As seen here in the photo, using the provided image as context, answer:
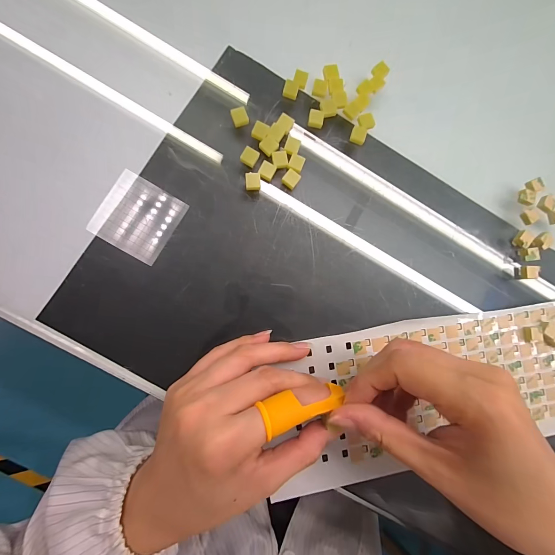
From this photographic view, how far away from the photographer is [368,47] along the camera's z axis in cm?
97.6

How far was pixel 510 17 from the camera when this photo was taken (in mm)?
743

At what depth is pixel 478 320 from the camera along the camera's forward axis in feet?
0.715

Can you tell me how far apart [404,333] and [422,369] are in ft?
0.255

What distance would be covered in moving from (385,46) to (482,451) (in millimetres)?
1227

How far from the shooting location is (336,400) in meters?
0.163

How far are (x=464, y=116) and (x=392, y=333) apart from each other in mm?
1028

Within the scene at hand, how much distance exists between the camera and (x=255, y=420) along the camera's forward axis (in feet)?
0.472

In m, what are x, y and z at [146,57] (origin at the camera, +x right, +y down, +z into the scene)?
(-0.407, -0.682, 0.881)

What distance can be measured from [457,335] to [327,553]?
287mm

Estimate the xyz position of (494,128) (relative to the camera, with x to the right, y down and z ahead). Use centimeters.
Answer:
(65.4, -44.9, 85.8)

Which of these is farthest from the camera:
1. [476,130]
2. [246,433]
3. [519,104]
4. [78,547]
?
[476,130]

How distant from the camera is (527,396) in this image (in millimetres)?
218

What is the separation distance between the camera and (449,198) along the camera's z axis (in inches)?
38.70

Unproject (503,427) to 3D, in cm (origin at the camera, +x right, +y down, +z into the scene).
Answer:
(9.3, 6.1, 11.7)

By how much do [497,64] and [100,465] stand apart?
1.208m

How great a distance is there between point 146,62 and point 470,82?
3.287ft

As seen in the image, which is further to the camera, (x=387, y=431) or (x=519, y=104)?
(x=519, y=104)

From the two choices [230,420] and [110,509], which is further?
[110,509]

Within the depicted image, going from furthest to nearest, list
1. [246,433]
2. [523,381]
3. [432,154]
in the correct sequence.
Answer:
[432,154] > [523,381] > [246,433]

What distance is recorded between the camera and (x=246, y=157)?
20.0cm

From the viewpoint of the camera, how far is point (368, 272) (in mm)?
901

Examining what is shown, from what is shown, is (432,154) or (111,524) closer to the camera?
(111,524)
